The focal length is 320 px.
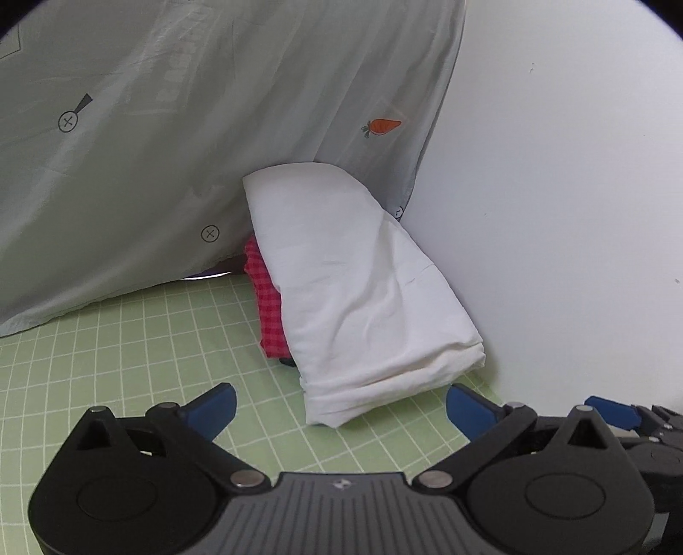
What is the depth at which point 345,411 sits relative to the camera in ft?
1.063

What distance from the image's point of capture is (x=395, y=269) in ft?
1.409

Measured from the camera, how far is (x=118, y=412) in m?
0.281

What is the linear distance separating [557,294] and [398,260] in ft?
0.734

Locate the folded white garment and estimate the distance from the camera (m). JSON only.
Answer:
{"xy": [359, 290], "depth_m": 0.379}

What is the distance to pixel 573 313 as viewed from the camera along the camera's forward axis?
0.307 m

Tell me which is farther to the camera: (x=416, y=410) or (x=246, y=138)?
(x=416, y=410)

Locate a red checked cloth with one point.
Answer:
[267,299]

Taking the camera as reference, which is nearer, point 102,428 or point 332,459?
point 102,428

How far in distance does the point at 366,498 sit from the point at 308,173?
42.4cm

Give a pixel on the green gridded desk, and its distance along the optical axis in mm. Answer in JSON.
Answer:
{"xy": [128, 342], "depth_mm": 365}

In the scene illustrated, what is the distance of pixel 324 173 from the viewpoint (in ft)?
1.400

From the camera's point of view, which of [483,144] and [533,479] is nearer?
[533,479]

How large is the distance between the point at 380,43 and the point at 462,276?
0.373 m

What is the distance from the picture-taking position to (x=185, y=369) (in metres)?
0.360

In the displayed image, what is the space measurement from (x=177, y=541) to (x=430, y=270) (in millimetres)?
427

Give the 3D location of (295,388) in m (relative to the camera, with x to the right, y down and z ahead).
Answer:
(-0.059, 0.102, 0.377)

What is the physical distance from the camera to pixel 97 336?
35.4 centimetres

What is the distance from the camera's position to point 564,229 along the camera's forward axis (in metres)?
0.303

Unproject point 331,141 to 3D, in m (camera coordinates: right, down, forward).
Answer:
(-0.017, -0.241, 0.418)

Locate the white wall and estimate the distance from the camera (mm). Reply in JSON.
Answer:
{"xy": [555, 214], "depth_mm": 311}
